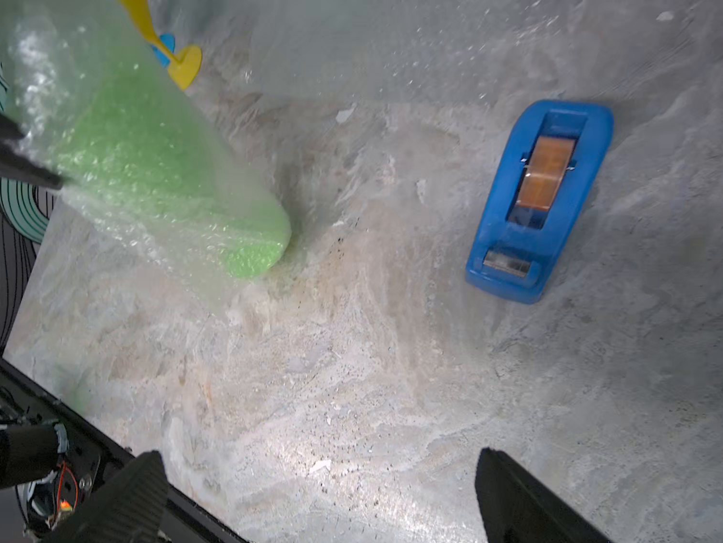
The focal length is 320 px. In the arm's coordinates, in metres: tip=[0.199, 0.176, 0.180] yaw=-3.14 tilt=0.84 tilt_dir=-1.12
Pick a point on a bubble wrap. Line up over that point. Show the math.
Bubble wrap: at (159, 185)
Going straight down, the gripper lands at: (416, 417)
Gap right in the image ≈ -0.109 m
Gap up in the image ≈ 0.124 m
Image right, in the arm's axes = (cos(yaw), sin(yaw)) = (cos(-3.14), sin(-3.14)) = (-1.000, -0.002)
Image up, in the arm's axes = (-sin(yaw), cos(yaw)) = (0.002, -1.000)
Move = gap right · image right + gap up · image up = -0.109 · (-1.000, -0.002) + 0.124 · (0.002, -1.000) = (0.109, -0.124) m
Target = tip + move = (0.199, 0.176) + (0.109, -0.124) = (0.308, 0.052) m
Length of the move = √(0.109² + (-0.124)²) = 0.165 m
Lined up already (within 0.02 m)? 0.165 ≥ 0.02, so no
